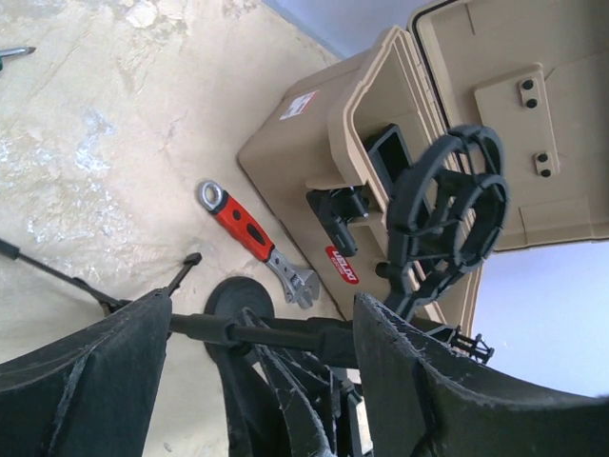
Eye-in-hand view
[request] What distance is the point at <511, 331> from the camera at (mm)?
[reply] Roughly 847 millimetres
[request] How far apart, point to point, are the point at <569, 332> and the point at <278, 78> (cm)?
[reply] Roughly 70.4 centimetres
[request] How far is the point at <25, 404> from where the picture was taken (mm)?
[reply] Roughly 58 millimetres
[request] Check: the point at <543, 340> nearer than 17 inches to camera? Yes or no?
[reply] No
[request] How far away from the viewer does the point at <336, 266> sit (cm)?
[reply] Roughly 57.2 centimetres
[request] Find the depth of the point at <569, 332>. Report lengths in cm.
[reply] Roughly 78.5 centimetres
